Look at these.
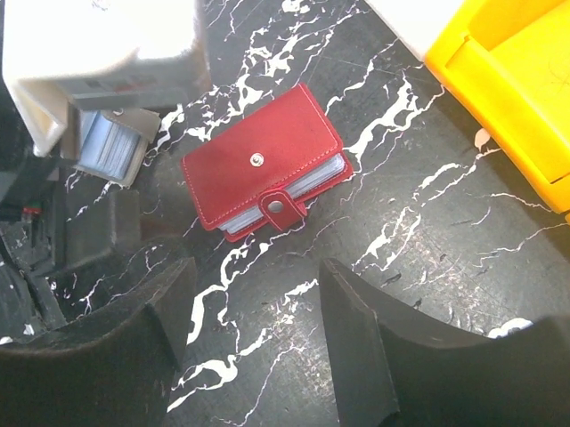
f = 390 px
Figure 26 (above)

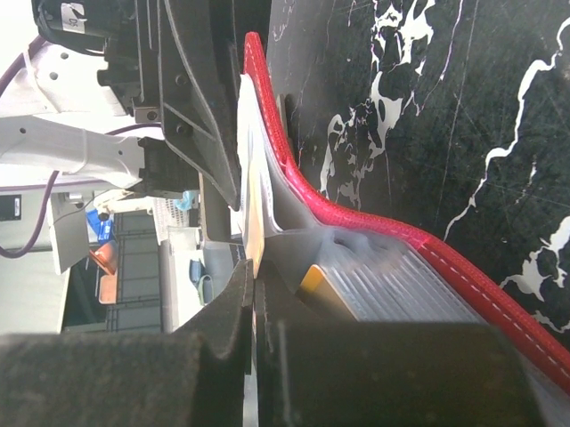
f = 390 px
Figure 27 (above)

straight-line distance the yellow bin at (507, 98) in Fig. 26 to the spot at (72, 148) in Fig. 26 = 21.5 cm
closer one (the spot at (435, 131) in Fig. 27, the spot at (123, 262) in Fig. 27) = the spot at (435, 131) in Fig. 27
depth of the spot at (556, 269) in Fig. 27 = 10.1 cm
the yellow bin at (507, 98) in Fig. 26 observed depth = 21.5 cm
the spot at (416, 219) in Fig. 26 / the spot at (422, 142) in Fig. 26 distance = 5.3 cm
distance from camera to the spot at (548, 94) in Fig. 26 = 24.9 cm
